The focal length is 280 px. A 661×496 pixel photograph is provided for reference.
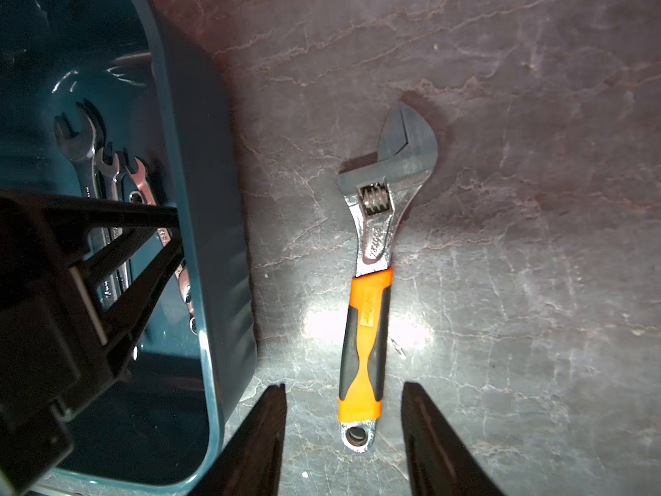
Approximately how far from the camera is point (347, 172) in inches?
5.98

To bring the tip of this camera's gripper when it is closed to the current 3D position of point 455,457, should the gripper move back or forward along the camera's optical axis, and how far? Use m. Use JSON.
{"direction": "back", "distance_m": 0.032}

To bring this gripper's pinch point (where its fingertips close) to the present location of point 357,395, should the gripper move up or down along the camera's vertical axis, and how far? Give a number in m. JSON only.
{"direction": "down", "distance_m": 0.037}

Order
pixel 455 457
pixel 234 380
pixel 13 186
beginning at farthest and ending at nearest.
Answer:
pixel 13 186, pixel 234 380, pixel 455 457

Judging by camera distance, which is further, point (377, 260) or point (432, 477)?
point (377, 260)

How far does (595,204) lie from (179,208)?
0.20 metres

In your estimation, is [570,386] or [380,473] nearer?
[570,386]

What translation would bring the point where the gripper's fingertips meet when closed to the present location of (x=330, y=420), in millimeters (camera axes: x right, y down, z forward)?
(-4, 66, 105)

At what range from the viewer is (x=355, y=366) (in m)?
0.17

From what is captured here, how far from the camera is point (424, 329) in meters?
0.17

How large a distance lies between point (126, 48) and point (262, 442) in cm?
22.1

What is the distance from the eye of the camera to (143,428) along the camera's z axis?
19.0 cm

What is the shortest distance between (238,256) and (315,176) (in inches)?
2.52

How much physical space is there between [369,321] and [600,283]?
0.12 metres

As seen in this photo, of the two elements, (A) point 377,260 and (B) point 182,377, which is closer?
(A) point 377,260

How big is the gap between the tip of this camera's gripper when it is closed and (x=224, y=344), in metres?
0.07

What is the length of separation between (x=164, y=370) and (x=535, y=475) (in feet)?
0.87

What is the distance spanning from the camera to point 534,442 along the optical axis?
6.64 inches

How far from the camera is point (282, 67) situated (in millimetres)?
162

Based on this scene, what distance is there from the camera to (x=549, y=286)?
0.15 meters

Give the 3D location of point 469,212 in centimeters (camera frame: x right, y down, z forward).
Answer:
(7.8, -1.8, 15.2)

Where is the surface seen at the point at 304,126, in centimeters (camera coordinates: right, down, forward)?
(-1.5, -6.7, 16.5)

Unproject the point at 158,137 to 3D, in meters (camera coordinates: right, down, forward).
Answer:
(-0.113, -0.068, 0.187)

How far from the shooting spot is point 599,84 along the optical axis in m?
0.13

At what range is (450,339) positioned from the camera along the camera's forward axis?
16.9 centimetres

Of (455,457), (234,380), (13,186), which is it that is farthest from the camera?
(13,186)

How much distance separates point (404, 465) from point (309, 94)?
23.6cm
